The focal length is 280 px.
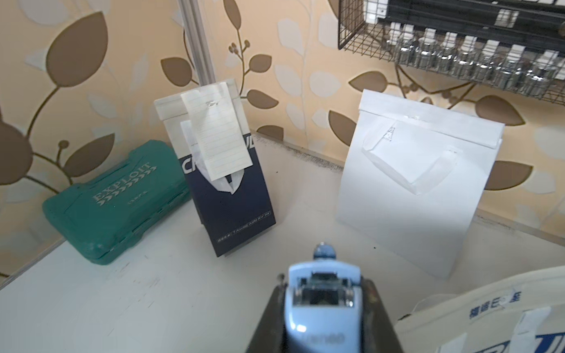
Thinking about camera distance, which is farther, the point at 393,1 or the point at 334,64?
the point at 334,64

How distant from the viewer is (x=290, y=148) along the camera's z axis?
2.445 feet

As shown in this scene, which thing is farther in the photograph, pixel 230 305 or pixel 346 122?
pixel 346 122

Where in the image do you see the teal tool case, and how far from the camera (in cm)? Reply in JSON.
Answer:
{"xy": [114, 197], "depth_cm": 61.3}

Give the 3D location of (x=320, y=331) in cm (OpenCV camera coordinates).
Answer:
(1.0, 3.6, 7.2)

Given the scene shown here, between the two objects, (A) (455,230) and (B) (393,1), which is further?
(A) (455,230)

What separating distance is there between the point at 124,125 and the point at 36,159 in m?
0.161

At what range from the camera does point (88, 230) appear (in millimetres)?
560

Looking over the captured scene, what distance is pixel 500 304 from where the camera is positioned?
0.210 metres

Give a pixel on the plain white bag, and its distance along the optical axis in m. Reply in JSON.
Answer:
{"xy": [415, 194], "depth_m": 0.443}

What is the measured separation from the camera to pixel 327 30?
51.4 centimetres

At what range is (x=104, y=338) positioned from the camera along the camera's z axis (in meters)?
0.484

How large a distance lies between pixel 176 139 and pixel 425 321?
40.7 centimetres

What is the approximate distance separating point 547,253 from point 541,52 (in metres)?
0.408

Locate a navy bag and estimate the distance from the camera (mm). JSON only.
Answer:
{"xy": [235, 202], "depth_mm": 516}

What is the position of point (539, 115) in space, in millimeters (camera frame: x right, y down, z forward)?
(457, -100, 425)

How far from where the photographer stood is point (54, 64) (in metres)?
0.541

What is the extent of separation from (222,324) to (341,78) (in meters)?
0.469

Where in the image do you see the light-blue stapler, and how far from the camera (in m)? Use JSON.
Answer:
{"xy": [319, 346], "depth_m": 0.071}

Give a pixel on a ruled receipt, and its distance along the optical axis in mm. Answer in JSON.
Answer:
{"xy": [216, 140], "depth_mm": 464}

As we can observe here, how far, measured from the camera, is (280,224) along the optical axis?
585mm

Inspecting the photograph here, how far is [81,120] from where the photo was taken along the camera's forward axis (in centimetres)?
60.7
